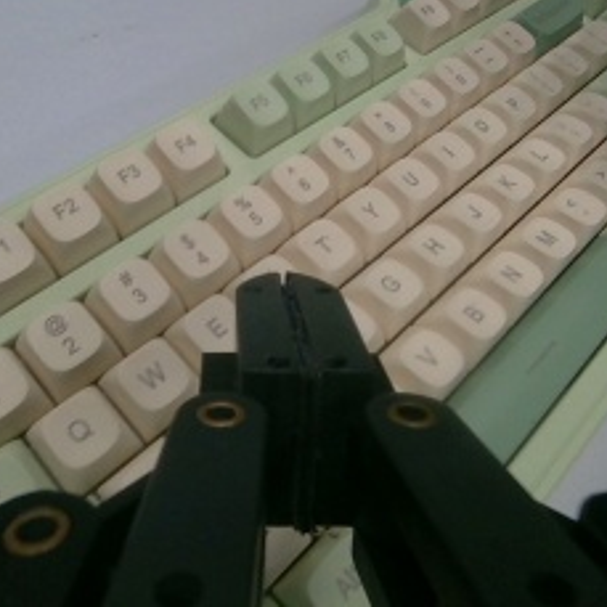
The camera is 14.8 centimetres above the table.
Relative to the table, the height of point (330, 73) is 3.5 centimetres.
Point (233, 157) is 2.8 centimetres above the table.
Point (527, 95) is 3.0 centimetres above the table.
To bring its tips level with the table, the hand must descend 5.0 centimetres.
